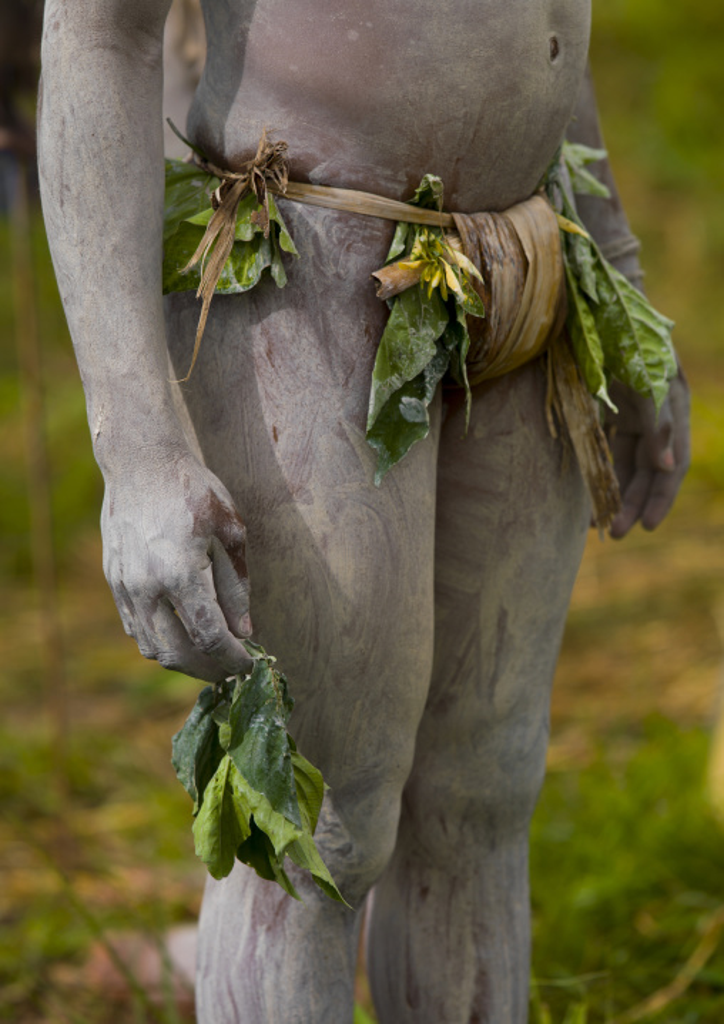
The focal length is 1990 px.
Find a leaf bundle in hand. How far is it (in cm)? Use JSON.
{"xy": [251, 780], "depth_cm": 138.4}
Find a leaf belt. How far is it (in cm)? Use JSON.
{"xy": [476, 305], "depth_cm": 145.8}
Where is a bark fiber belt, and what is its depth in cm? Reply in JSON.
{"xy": [508, 305], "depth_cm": 149.7}
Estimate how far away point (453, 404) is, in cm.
155.2
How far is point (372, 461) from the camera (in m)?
1.453
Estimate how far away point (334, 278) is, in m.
1.441
